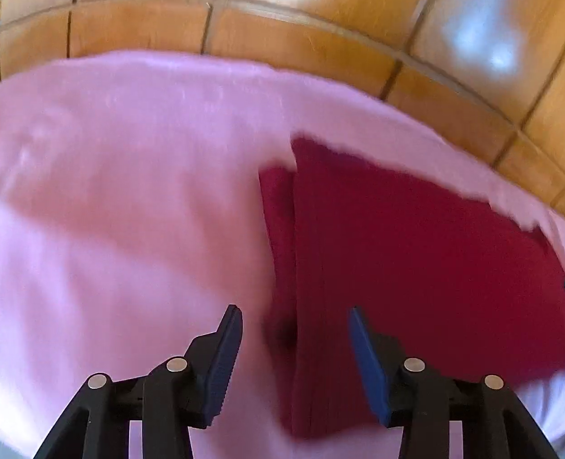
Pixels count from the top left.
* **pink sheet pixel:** (117, 213)
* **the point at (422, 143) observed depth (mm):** 465
